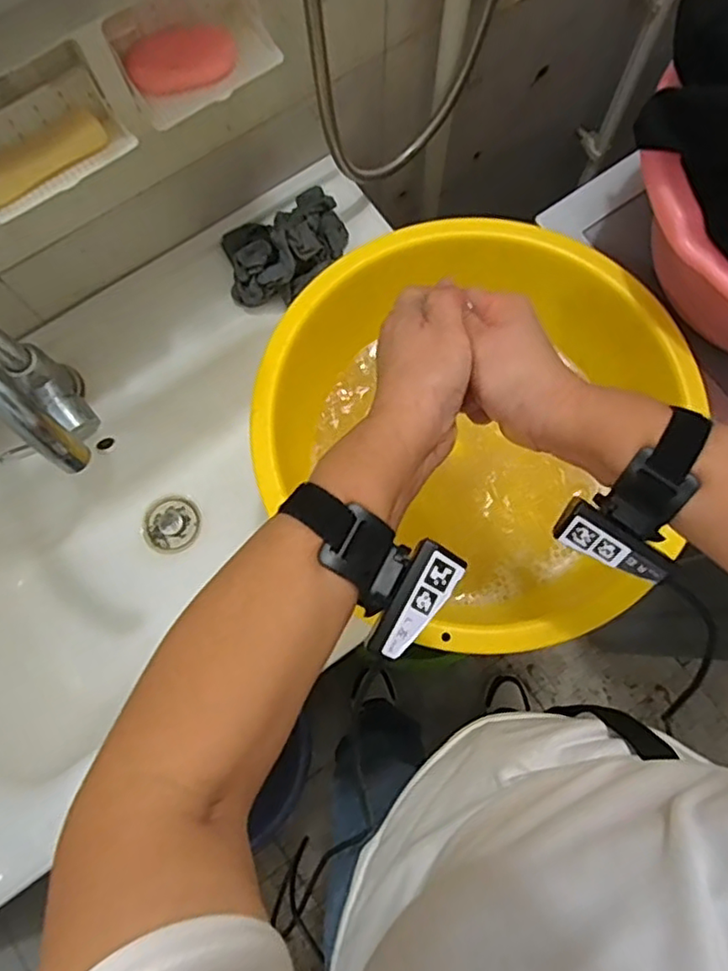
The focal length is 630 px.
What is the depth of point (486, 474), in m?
0.52
